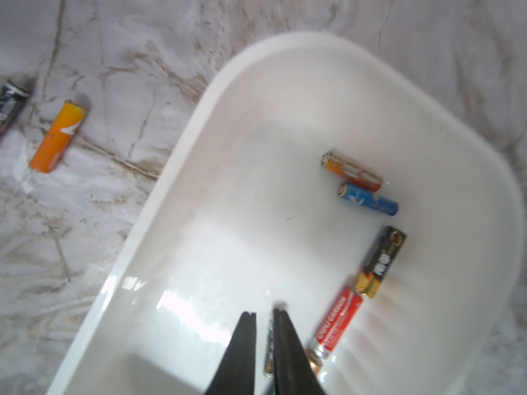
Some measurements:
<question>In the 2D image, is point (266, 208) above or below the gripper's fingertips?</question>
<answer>Above</answer>
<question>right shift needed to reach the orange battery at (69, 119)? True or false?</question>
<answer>False</answer>
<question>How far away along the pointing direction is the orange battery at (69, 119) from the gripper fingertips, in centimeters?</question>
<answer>7.0 centimeters</answer>
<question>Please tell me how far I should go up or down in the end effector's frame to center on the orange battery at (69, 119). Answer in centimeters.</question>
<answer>6.7 centimeters up</answer>
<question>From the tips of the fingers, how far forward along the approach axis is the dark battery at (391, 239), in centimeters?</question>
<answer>6.5 centimeters</answer>
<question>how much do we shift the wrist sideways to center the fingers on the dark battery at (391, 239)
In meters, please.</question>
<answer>0.088 meters to the right</answer>
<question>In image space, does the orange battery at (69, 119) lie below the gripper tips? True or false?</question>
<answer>False</answer>
